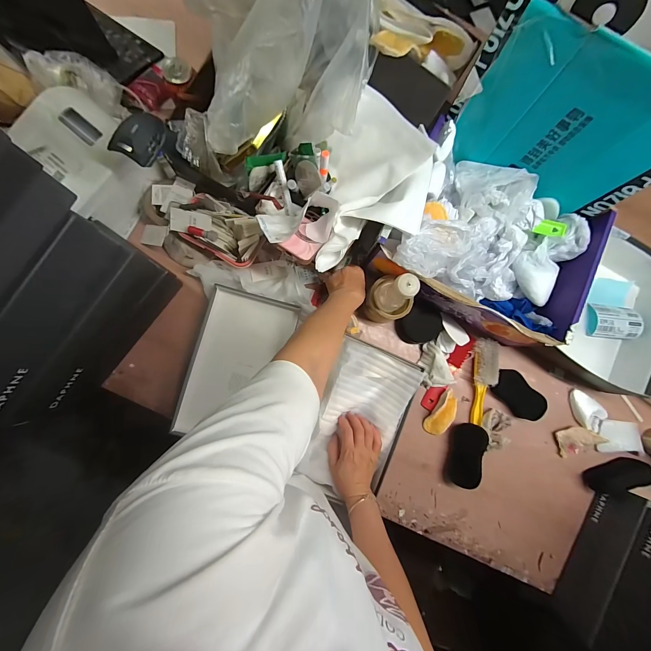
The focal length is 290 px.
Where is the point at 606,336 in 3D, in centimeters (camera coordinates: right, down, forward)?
(66.2, 2.6, 68.7)

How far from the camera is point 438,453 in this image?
0.635 meters

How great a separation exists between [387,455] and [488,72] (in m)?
0.670

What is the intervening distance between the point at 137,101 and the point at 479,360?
939mm

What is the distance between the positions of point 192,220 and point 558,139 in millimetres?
657

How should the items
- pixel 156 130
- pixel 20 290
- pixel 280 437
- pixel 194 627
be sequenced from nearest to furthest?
pixel 194 627 → pixel 280 437 → pixel 20 290 → pixel 156 130

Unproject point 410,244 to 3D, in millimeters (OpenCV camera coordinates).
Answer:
(143, -137, 492)

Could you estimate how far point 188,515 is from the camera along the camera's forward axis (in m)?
0.156

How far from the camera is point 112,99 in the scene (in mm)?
584

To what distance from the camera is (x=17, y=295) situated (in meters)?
0.332

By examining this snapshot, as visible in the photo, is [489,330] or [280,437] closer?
[280,437]

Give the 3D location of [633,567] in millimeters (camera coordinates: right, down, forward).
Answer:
(579, 455, 549)

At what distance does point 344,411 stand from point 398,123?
1.779 feet

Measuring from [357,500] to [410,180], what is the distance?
565mm

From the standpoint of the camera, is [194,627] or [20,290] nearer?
[194,627]

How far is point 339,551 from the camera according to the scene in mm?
245

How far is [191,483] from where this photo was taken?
0.169 m

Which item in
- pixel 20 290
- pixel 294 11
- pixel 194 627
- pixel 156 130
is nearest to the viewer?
pixel 194 627

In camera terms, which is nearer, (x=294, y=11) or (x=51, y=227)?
(x=51, y=227)

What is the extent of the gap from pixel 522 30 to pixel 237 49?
0.413 m

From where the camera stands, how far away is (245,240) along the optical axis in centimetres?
55.4

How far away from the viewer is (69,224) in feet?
1.144

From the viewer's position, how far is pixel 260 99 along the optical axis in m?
0.474
